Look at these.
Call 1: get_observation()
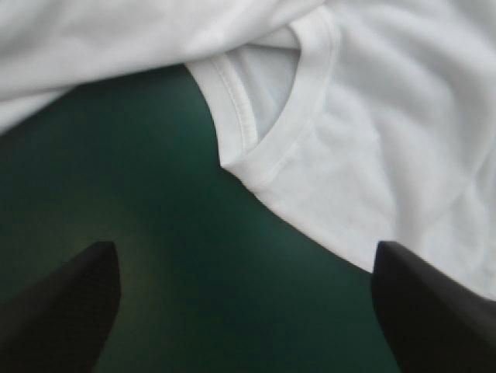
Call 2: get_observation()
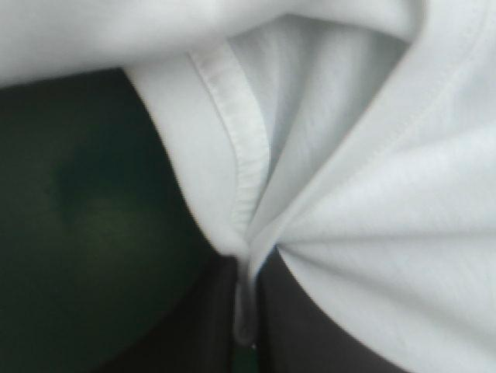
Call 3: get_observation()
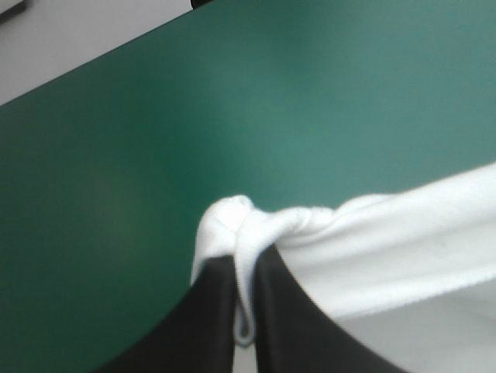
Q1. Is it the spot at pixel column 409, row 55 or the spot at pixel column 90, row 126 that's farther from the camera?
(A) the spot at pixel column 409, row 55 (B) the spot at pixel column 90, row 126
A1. (B)

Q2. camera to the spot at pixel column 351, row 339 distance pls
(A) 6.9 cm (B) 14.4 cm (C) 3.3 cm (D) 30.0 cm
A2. (A)

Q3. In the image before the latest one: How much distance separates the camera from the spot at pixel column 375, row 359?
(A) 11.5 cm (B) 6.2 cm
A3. (B)

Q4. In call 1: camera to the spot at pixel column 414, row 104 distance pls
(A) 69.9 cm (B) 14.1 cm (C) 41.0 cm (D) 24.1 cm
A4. (D)

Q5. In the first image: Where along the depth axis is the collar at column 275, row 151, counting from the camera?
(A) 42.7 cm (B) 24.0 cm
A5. (B)

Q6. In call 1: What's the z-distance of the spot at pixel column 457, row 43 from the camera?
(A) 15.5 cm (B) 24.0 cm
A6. (B)

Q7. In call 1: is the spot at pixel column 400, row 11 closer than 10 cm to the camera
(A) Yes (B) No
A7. (B)

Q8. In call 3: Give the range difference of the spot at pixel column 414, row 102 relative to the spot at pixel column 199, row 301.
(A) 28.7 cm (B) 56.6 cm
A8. (A)

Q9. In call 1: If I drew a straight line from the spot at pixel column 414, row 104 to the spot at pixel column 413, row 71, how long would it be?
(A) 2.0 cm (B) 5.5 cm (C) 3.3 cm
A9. (A)

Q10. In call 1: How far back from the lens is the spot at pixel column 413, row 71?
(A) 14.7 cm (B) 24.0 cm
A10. (B)

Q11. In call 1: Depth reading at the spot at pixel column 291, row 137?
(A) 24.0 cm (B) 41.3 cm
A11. (A)

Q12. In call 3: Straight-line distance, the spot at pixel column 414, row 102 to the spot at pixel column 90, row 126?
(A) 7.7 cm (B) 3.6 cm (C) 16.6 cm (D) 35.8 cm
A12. (D)

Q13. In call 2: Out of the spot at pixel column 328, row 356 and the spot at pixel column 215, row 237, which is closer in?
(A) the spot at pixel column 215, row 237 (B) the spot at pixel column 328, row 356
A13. (B)

